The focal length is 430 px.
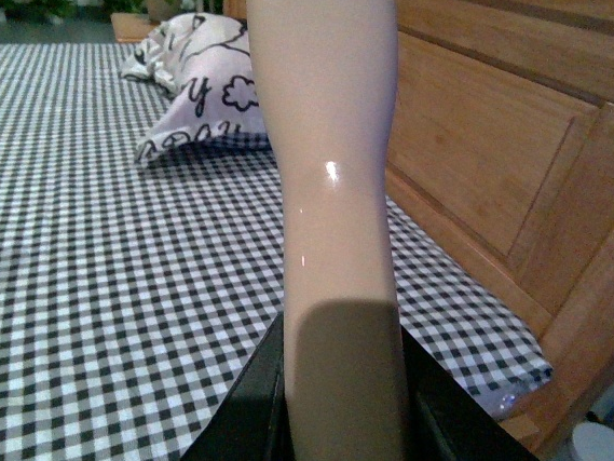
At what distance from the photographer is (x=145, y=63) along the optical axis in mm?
1045

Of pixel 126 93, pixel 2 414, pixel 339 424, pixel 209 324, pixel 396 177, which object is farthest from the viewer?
pixel 126 93

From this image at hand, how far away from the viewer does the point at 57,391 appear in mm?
368

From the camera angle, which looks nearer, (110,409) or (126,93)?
(110,409)

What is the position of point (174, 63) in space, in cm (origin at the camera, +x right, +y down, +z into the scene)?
(-28.2, -35.5, 90.6)

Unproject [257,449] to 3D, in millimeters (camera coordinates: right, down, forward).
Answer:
(-7, 31, 61)

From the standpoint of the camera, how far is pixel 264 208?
0.65 metres

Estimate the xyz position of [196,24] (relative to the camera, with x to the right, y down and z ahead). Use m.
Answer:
(-0.230, -0.431, 0.893)

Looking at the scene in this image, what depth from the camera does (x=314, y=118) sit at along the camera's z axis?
0.315 ft

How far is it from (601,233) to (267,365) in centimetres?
44.7

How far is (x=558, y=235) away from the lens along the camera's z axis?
1.509 feet

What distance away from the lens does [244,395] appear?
0.07 meters

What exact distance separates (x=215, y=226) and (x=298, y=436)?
54.5 cm

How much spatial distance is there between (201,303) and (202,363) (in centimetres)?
8.1

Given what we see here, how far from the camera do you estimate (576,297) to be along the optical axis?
0.44 meters

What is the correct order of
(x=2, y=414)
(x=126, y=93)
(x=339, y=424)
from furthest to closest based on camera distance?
1. (x=126, y=93)
2. (x=2, y=414)
3. (x=339, y=424)

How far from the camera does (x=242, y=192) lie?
26.96 inches

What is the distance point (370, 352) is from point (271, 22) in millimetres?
81

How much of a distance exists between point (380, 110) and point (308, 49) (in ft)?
0.07

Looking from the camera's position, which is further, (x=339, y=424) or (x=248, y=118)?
(x=248, y=118)

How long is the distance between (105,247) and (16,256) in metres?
0.10

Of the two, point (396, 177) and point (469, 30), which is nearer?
point (469, 30)

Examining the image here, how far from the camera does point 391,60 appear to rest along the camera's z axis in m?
0.10
